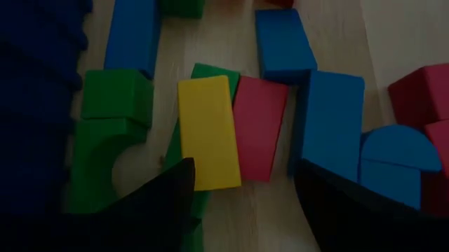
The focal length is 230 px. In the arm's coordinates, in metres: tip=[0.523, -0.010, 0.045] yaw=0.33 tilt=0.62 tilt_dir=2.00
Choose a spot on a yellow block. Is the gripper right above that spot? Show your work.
Yellow block: at (209, 131)
Where the gripper would land: (246, 170)
Offset right in the picture ≈ -0.020 m
Offset up in the picture ≈ 0.019 m
Picture right, in the arm's axes = (cos(yaw), sin(yaw)) = (cos(0.33), sin(0.33)) = (0.946, 0.324)
Picture up, in the arm's axes = (-sin(yaw), cos(yaw)) = (-0.324, 0.946)
Move = offset right × picture right + offset up × picture up = -0.020 × (0.946, 0.324) + 0.019 × (-0.324, 0.946) = (-0.025, 0.011) m
New position = tip + move = (0.523, -0.010) + (-0.025, 0.011) = (0.498, 0.001) m
Length of the move = √((-0.025)² + 0.011²) = 0.027 m
Lined up (within 0.02 m)? 0.027 ≥ 0.02, so no
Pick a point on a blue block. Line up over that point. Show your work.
Blue block: at (330, 122)
Where the gripper would land: (246, 170)
Offset right in the picture ≈ 0.044 m
Offset up in the picture ≈ 0.023 m
Picture right, in the arm's axes = (cos(yaw), sin(yaw)) = (cos(0.33), sin(0.33)) = (0.946, 0.324)
Picture up, in the arm's axes = (-sin(yaw), cos(yaw)) = (-0.324, 0.946)
Move = offset right × picture right + offset up × picture up = 0.044 × (0.946, 0.324) + 0.023 × (-0.324, 0.946) = (0.034, 0.036) m
New position = tip + move = (0.523, -0.010) + (0.034, 0.036) = (0.557, 0.026) m
Length of the move = √(0.034² + 0.036²) = 0.050 m
Already lined up (within 0.02 m)? 0.050 ≥ 0.02, so no
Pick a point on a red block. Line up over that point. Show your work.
Red block: at (259, 126)
Where the gripper would land: (246, 170)
Offset right in the picture ≈ 0.008 m
Offset up in the picture ≈ 0.026 m
Picture right, in the arm's axes = (cos(yaw), sin(yaw)) = (cos(0.33), sin(0.33)) = (0.946, 0.324)
Picture up, in the arm's axes = (-sin(yaw), cos(yaw)) = (-0.324, 0.946)
Move = offset right × picture right + offset up × picture up = 0.008 × (0.946, 0.324) + 0.026 × (-0.324, 0.946) = (-0.001, 0.027) m
New position = tip + move = (0.523, -0.010) + (-0.001, 0.027) = (0.522, 0.017) m
Length of the move = √((-0.001)² + 0.027²) = 0.027 m
Already lined up (within 0.02 m)? 0.027 ≥ 0.02, so no
